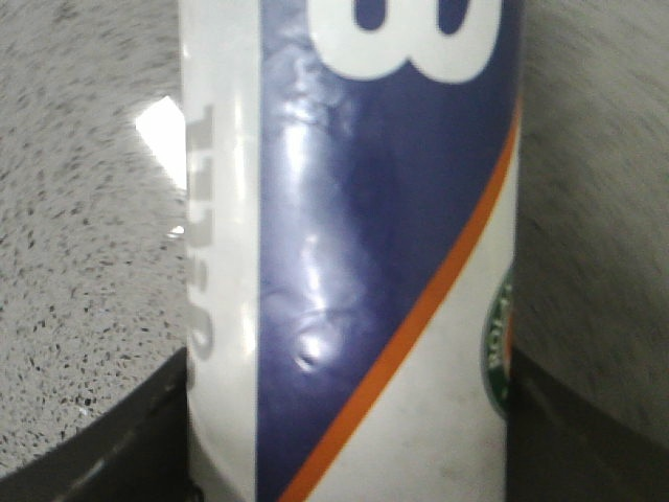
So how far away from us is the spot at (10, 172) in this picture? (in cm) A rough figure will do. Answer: roughly 16 cm
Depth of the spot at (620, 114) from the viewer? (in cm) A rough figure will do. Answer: roughly 15 cm
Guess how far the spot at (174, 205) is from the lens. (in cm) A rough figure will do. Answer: roughly 16 cm
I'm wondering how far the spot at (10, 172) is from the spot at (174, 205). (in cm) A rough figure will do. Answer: roughly 5 cm
